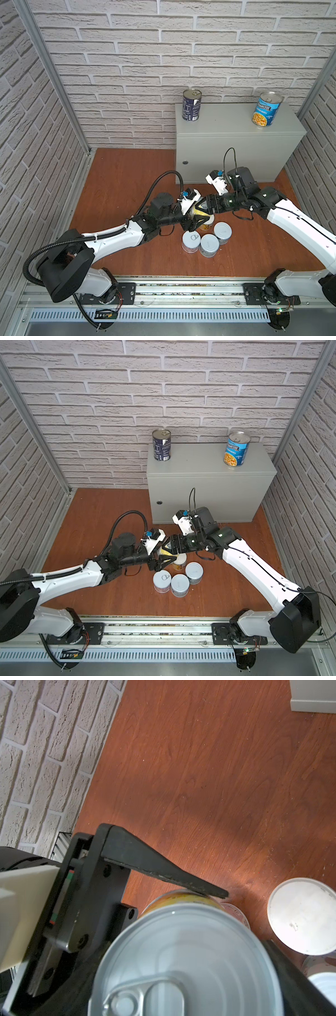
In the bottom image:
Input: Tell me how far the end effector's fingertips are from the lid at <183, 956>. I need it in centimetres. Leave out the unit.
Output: 2
